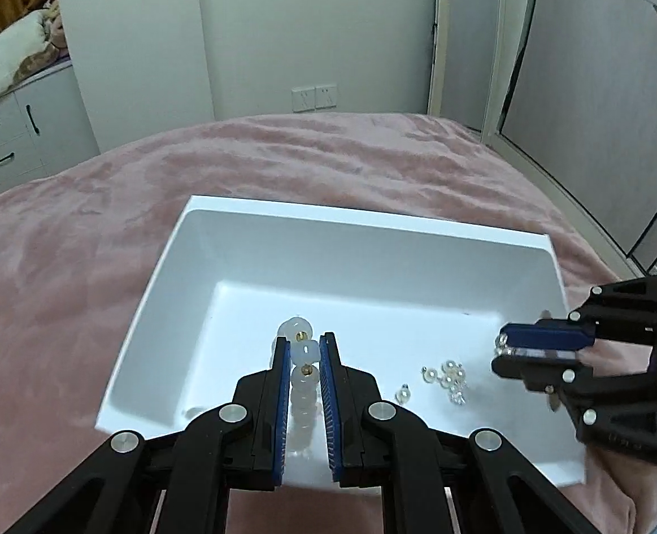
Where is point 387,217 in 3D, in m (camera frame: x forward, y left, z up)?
(0.243, -0.042, 0.035)

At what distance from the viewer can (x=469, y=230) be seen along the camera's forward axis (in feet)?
0.781

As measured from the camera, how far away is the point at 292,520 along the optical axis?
195 mm

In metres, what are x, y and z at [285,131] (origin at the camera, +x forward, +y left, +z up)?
(0.464, 0.059, 0.191)

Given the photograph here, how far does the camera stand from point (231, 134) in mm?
458

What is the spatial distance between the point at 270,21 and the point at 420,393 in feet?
3.521

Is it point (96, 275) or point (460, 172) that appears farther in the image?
point (460, 172)

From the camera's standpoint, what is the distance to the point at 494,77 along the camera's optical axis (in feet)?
4.102

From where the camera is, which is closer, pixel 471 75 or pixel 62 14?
pixel 62 14

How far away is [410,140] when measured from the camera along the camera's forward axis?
0.465m

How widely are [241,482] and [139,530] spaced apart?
0.027 m

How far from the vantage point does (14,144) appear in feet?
2.918

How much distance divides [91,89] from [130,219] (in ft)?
2.305

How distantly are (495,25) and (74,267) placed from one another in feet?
5.317

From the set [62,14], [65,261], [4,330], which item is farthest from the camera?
[62,14]

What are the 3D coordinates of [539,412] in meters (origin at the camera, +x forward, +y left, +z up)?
(0.208, -0.159, -0.108)

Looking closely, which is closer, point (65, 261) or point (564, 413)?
point (564, 413)

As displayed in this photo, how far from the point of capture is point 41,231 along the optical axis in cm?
34.0

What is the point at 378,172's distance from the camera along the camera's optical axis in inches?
16.15

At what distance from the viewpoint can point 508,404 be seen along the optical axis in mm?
257

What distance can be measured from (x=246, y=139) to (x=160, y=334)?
1.058 feet

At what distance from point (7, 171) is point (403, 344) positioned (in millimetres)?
1609

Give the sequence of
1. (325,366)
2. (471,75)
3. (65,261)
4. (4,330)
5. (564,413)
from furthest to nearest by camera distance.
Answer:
1. (471,75)
2. (65,261)
3. (4,330)
4. (564,413)
5. (325,366)
